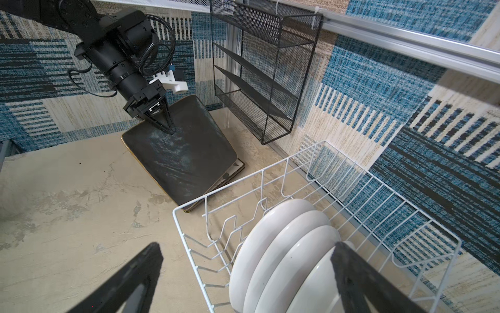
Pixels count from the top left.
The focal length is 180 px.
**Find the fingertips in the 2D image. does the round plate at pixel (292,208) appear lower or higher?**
higher

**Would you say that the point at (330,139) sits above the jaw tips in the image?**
yes

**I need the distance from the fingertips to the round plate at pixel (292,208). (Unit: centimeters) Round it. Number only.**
18

